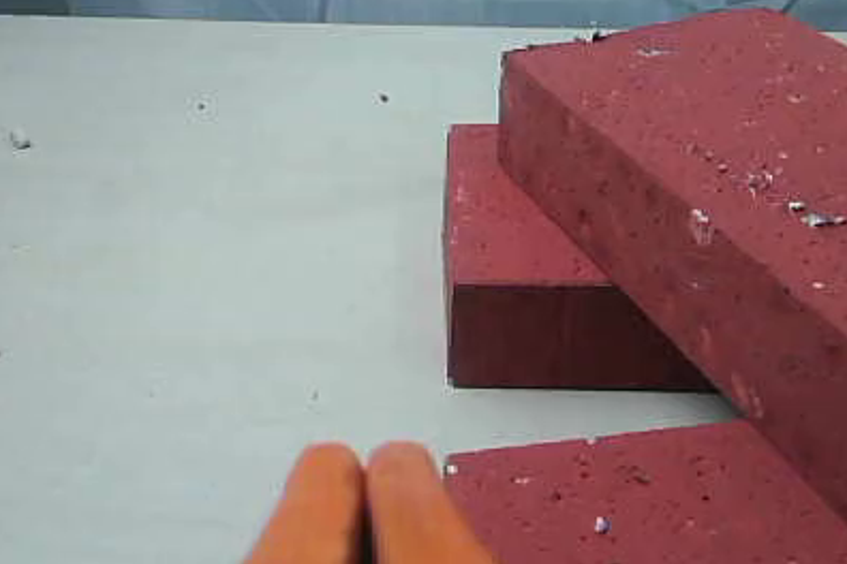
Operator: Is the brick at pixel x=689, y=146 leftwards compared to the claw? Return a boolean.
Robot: false
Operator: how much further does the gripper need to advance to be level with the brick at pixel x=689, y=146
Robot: 9.1 in
